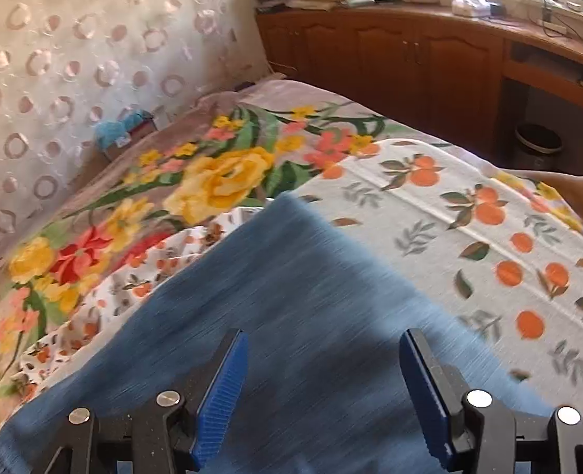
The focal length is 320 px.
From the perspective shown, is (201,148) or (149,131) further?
(149,131)

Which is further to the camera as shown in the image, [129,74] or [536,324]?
[129,74]

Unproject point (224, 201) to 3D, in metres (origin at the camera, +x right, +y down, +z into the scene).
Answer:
(-0.152, -0.081, 0.716)

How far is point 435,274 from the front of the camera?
187mm

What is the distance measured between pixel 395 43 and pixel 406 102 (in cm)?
28.4

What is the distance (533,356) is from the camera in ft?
0.44

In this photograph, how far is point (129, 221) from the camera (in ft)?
2.52

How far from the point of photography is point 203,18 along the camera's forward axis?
4.766 feet

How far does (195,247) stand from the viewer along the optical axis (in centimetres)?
59.5

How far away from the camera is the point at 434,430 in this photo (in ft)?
0.21

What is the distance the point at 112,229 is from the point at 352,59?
126.3 cm

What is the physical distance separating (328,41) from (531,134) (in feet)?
3.49

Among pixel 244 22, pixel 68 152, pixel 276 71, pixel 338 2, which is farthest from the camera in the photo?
pixel 276 71

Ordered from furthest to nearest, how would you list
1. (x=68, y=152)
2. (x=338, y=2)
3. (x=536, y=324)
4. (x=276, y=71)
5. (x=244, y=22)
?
(x=276, y=71), (x=244, y=22), (x=68, y=152), (x=338, y=2), (x=536, y=324)

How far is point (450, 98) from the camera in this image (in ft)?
3.51

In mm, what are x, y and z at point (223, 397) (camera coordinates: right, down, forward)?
(-21, 46, 84)

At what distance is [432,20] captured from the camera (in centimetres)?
89.8

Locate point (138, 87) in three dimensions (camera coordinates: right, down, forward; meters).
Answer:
(-0.856, -0.826, 1.485)

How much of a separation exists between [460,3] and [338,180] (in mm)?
1120

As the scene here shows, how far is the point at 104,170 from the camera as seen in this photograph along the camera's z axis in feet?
3.37

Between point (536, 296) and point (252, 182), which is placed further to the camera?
point (252, 182)

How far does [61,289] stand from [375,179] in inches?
31.33

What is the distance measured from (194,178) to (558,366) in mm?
837
